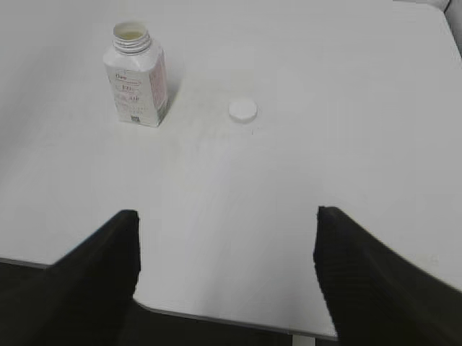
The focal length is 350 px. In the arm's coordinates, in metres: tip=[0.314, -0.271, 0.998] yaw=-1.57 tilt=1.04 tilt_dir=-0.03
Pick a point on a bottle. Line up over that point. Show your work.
Bottle: pixel (135, 60)
Where the gripper would land: (215, 341)
Offset right in the image ≈ -0.086 m
Offset up in the image ≈ 0.250 m
Image right, in the arm's axes = (cos(yaw), sin(yaw)) = (cos(-1.57), sin(-1.57)) = (0.001, -1.000)
Image up, in the arm's axes = (-sin(yaw), cos(yaw)) = (1.000, 0.001)
Move = offset right · image right + offset up · image up = -0.086 · (0.001, -1.000) + 0.250 · (1.000, 0.001) = (0.250, 0.086) m
Target = tip + move = (0.314, -0.271) + (0.250, 0.086) = (0.564, -0.185) m
Distance to move = √(0.250² + 0.086²) = 0.264 m
Already lined up (within 0.02 m)? 0.264 ≥ 0.02, so no
